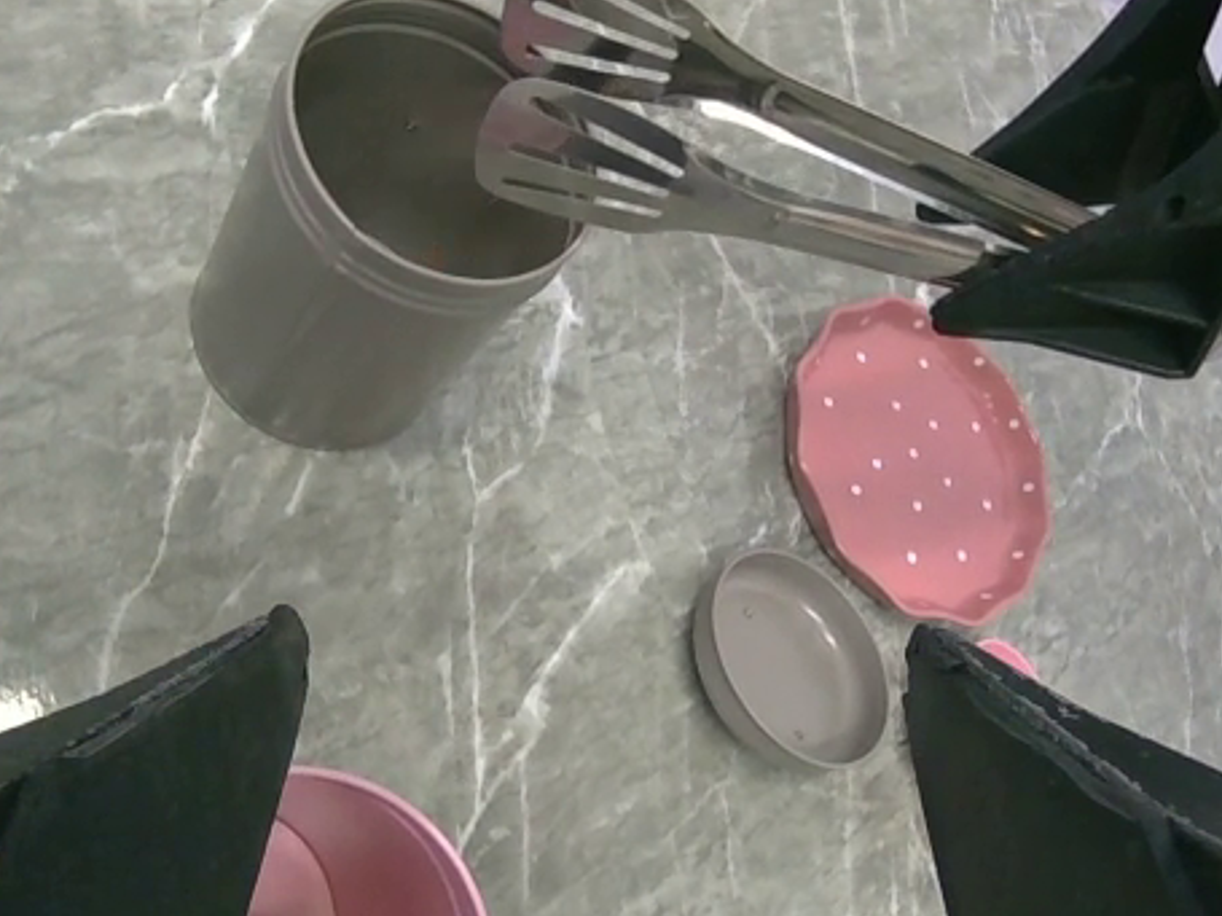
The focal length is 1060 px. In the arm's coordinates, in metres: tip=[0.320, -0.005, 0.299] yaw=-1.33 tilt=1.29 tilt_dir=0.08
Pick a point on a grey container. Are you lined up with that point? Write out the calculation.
Grey container: at (363, 264)
Spot straight below the gripper: (347, 756)
Error right in the picture ≈ -0.011 m
Error up in the picture ≈ 0.144 m
Picture right, in the arm's axes = (cos(yaw), sin(yaw)) = (cos(-1.33), sin(-1.33)) = (0.238, -0.971)
Picture up, in the arm's axes = (-sin(yaw), cos(yaw)) = (0.971, 0.238)
Move = error right * picture right + error up * picture up = -0.011 * (0.238, -0.971) + 0.144 * (0.971, 0.238) = (0.137, 0.045) m
Goal = tip + move = (0.320, -0.005) + (0.137, 0.045) = (0.457, 0.040) m
Length of the move = sqrt(0.137^2 + 0.045^2) = 0.144 m
Lined up (within 0.02 m)? 0.144 >= 0.02, so no
